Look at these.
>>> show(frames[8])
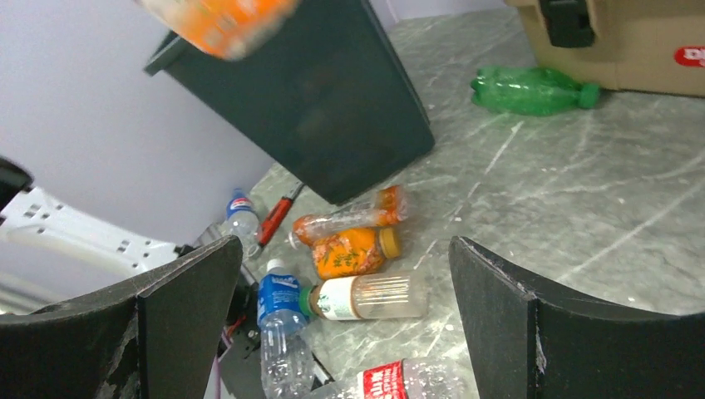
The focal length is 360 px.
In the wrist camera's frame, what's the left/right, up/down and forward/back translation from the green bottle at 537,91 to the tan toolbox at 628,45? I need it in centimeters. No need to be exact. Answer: right 6; up 2; back 9
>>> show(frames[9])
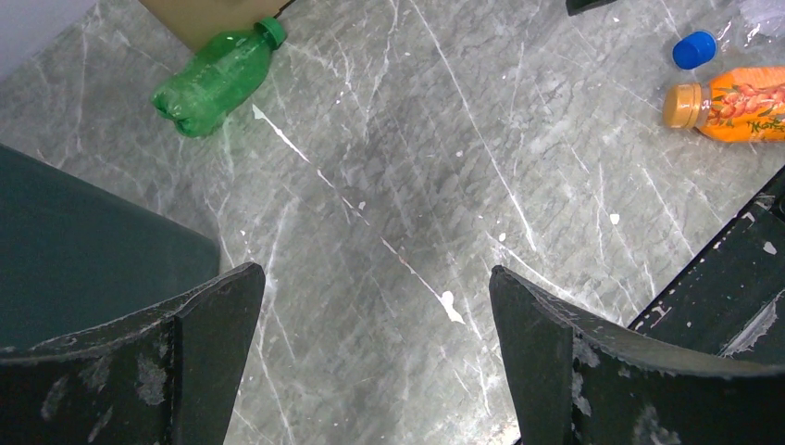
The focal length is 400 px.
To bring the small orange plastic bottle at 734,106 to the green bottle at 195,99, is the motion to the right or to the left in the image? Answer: left
